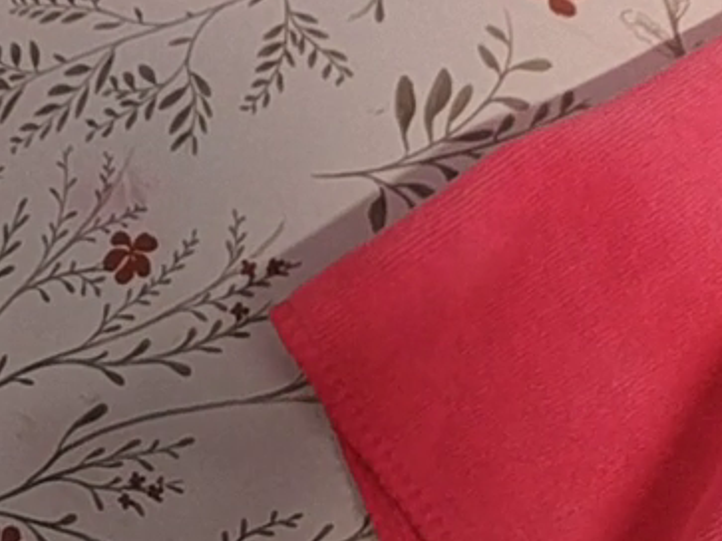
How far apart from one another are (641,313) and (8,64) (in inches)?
7.24

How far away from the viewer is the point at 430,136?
0.512ft

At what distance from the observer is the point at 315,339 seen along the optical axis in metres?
0.145

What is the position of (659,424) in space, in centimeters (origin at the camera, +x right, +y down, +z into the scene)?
(6.5, 3.2, 13.5)

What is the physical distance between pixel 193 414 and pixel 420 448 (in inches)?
2.15

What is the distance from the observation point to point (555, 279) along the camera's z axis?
140 mm

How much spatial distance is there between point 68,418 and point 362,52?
0.390 ft

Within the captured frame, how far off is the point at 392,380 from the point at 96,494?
0.267 feet

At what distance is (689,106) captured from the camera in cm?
13.9

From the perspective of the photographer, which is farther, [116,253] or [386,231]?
[116,253]

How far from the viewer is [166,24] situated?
6.73 inches

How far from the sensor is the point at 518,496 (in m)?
0.137

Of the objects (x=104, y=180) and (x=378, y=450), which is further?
(x=104, y=180)

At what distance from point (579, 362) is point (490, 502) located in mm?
35

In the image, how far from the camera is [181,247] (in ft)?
0.529

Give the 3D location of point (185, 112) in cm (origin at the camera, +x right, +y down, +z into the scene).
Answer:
(-4.4, -4.1, 16.6)

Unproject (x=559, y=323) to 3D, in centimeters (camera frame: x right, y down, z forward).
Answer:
(4.2, 1.1, 14.0)

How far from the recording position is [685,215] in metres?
0.138

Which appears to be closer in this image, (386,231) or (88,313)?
(386,231)

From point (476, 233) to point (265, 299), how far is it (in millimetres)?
51

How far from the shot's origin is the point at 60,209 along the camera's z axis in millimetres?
168
